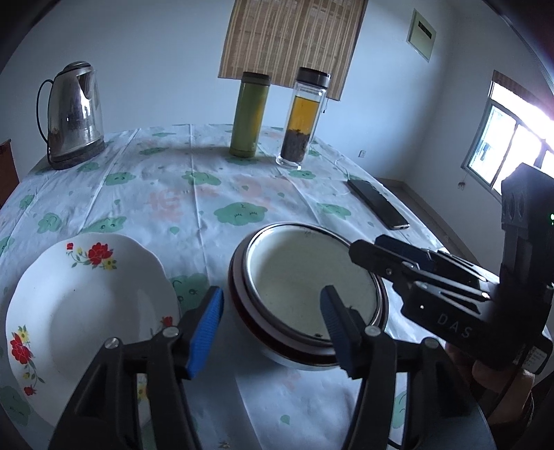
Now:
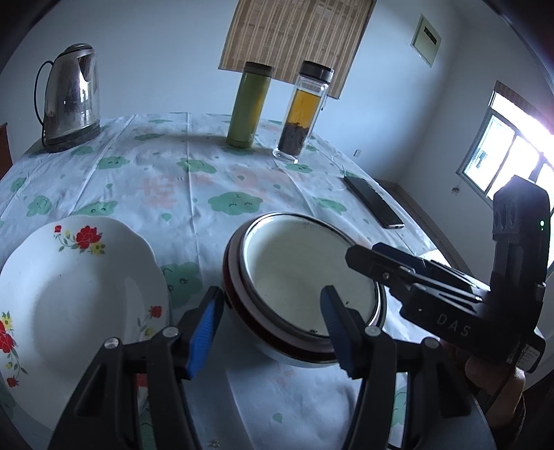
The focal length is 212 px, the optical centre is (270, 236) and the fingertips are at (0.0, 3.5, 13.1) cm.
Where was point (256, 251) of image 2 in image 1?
[259, 262]
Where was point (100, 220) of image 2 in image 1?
[110, 237]
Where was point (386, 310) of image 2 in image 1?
[388, 312]
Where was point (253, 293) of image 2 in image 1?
[256, 301]
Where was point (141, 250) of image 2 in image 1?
[151, 264]
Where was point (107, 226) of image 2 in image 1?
[117, 243]
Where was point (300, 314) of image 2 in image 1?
[304, 320]
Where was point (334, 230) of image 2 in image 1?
[336, 238]
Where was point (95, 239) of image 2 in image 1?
[106, 254]
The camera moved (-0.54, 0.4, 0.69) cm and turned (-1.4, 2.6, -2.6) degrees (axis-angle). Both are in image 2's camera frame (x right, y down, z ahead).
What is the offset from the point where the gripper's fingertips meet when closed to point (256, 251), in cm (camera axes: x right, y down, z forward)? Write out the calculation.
Same point in image 1: (259, 262)
Lens distortion: small
Corrected for the turn = (259, 262) rotated by (1.4, -2.6, 2.6) degrees = (248, 256)
Disparity in x = 248 - 256 = -8 px, too small to triangulate
Depth by eye ~ 15.2 cm
Right of the camera = (x - centre x) * depth / focal length = (256 - 270) * 15.2 / 212 = -1.0 cm
Down from the camera = (y - centre y) * depth / focal length = (251 - 236) * 15.2 / 212 = 1.1 cm
Offset = (right, down, depth) - fingertips = (-1.0, 1.1, 15.2) - (0.0, 3.5, 13.1) = (-1.0, -2.4, 2.1) cm
Between the fingers? no
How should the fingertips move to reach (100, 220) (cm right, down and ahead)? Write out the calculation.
Same point in image 1: (110, 237)
Lens distortion: too large to triangulate
Depth by eye ~ 14.0 cm
Right of the camera ~ -14.8 cm
Down from the camera ~ -1.4 cm
Offset = (right, down, depth) - fingertips = (-14.8, -1.4, 14.0) - (0.0, 3.5, 13.1) = (-14.8, -4.9, 0.9) cm
Between the fingers? no
